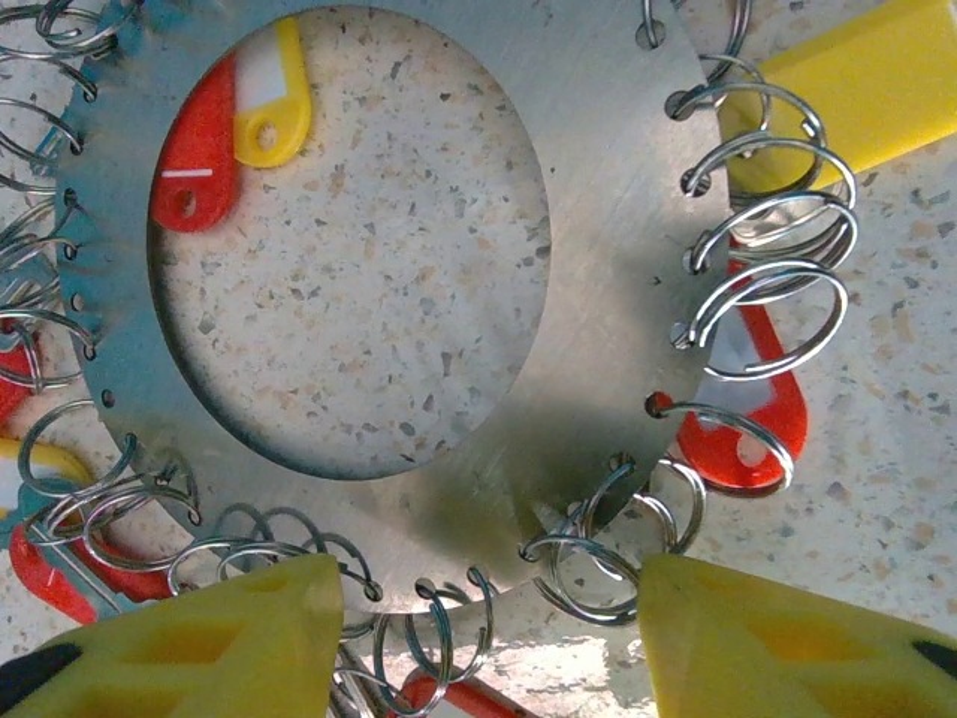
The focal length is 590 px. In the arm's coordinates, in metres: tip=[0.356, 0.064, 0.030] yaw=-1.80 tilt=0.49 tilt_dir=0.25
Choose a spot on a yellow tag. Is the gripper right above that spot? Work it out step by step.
Yellow tag: at (277, 105)
Where the gripper would land: (507, 551)
Gap right in the picture ≈ -0.045 m
Gap up in the picture ≈ 0.085 m
Picture right, in the arm's axes = (cos(yaw), sin(yaw)) = (cos(-1.80), sin(-1.80)) = (-0.227, -0.974)
Picture up, in the arm's axes = (-sin(yaw), cos(yaw)) = (0.974, -0.227)
Move = gap right × picture right + gap up × picture up = -0.045 × (-0.227, -0.974) + 0.085 × (0.974, -0.227) = (0.093, 0.025) m
Goal = tip + move = (0.356, 0.064) + (0.093, 0.025) = (0.449, 0.089) m
Length of the move = √(0.093² + 0.025²) = 0.096 m
Lined up (within 0.02 m)? 0.096 ≥ 0.02, so no
